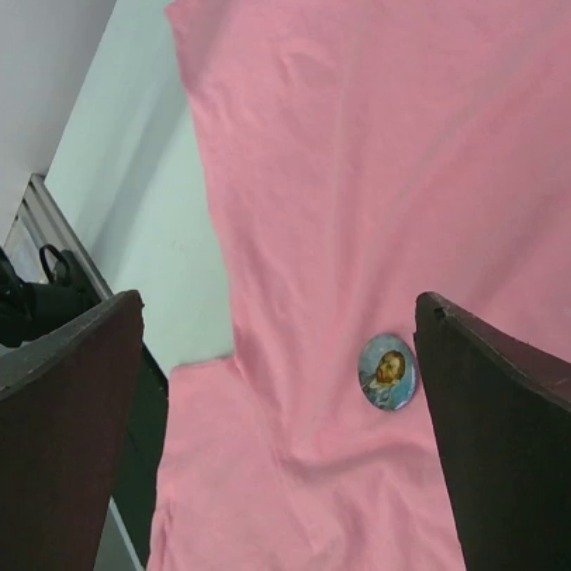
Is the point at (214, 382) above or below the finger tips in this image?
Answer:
Below
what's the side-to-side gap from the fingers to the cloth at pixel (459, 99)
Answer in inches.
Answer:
Right by 4.2 inches
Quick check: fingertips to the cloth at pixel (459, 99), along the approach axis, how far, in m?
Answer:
0.186 metres
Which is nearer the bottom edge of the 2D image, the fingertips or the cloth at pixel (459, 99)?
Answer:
The fingertips
